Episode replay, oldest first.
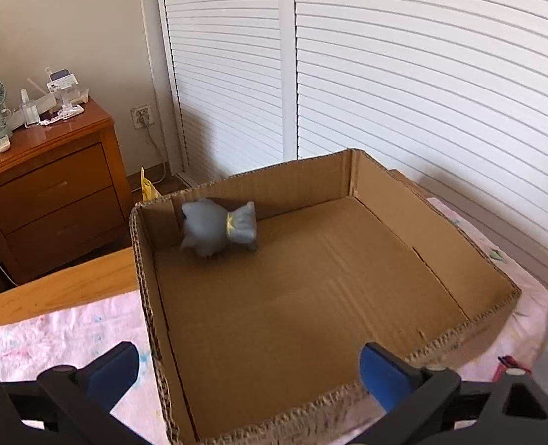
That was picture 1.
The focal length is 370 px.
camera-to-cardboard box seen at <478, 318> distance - 20.8 cm
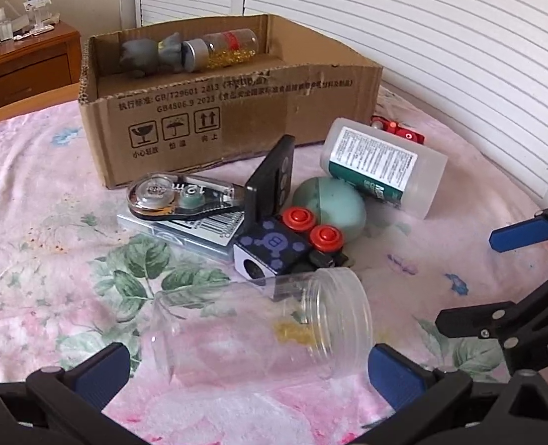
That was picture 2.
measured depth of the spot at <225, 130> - 27.9 cm
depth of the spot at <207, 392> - 16.4 cm
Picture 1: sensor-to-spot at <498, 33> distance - 36.9 cm
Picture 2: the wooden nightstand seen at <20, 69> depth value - 84.0 cm
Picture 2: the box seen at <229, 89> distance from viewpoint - 25.8 cm
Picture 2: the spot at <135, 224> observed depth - 23.5 cm
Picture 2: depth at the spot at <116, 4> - 125.4 cm
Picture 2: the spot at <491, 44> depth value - 42.0 cm
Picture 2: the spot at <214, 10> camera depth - 90.9 cm
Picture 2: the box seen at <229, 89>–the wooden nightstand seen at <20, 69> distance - 98.6 cm
